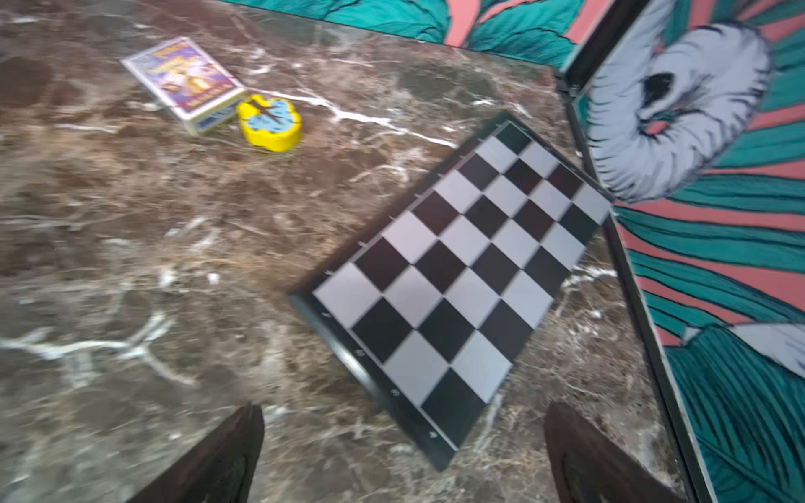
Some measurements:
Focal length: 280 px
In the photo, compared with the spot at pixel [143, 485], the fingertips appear higher.
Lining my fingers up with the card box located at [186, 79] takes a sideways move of 19.3 centimeters to the left.
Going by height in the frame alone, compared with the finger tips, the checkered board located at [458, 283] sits higher.
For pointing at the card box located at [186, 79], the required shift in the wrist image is up.
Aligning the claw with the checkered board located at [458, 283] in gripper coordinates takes 4.3 centimeters to the right and 2.3 centimeters down.
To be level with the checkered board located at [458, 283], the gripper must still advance 12.1 centimeters.
